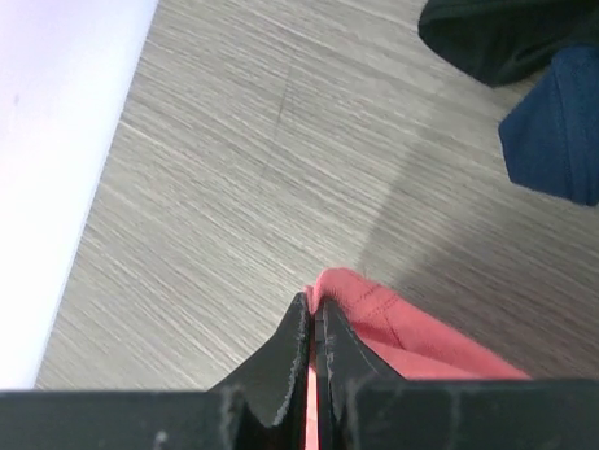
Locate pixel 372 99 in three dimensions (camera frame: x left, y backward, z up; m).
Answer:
(-0.039, -0.270, 0.066)

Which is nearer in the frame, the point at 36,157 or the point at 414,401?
the point at 414,401

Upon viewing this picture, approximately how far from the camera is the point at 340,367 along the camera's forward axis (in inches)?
3.56

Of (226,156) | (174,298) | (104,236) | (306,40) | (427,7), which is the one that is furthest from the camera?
(104,236)

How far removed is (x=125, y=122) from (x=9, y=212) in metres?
0.10

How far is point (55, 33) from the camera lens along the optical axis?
1.037 ft

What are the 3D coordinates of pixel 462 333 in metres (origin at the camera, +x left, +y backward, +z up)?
(-0.083, -0.252, -0.055)

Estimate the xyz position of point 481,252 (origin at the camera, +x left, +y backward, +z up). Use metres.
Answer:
(-0.090, -0.247, -0.013)

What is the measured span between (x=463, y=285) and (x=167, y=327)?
0.20 m

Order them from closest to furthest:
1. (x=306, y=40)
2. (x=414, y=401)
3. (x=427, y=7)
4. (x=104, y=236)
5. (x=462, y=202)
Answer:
(x=414, y=401) < (x=427, y=7) < (x=462, y=202) < (x=306, y=40) < (x=104, y=236)

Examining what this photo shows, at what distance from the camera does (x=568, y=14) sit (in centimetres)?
19.6

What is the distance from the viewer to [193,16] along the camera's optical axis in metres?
0.32

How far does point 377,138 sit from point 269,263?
0.10 m

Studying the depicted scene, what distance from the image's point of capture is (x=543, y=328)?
23.5cm

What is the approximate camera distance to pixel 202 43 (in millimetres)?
320

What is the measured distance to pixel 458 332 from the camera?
0.25m

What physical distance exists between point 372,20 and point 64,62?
0.20 meters

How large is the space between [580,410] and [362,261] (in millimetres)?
246

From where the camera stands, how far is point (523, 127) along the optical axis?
0.18m

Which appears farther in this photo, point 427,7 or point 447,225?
point 447,225

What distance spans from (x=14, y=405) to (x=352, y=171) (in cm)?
25.2

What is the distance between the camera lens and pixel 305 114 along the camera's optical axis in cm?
28.9

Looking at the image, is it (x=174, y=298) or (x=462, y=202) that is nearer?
(x=462, y=202)
